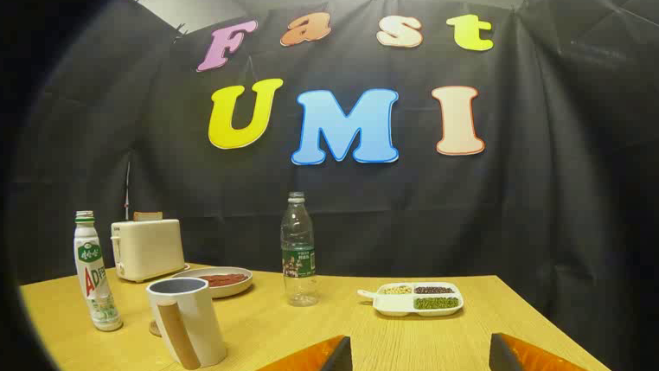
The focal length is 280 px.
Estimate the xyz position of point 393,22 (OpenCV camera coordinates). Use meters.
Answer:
(0.194, -0.821, 1.030)

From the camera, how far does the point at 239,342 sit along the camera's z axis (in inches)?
12.45

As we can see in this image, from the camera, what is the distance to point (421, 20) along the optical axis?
1.013 m

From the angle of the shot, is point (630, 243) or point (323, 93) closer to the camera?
point (630, 243)

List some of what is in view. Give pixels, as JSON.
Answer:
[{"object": "cup", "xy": [187, 322]}]

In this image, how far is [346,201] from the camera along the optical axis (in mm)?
911

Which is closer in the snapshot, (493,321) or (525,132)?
(493,321)

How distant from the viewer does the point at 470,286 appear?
20.03 inches

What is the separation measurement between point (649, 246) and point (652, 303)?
0.157 metres

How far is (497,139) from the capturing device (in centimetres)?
83.7

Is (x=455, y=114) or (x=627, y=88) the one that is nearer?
(x=627, y=88)

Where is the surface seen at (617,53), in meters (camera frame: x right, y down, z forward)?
(0.647, -0.456, 0.358)

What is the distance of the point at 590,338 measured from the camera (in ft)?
1.301

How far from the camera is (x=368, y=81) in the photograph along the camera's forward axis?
0.981m

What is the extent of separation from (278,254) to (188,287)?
62.8 cm

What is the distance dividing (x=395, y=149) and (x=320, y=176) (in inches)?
10.47

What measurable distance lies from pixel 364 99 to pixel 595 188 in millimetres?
816

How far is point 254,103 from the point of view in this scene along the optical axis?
3.427ft
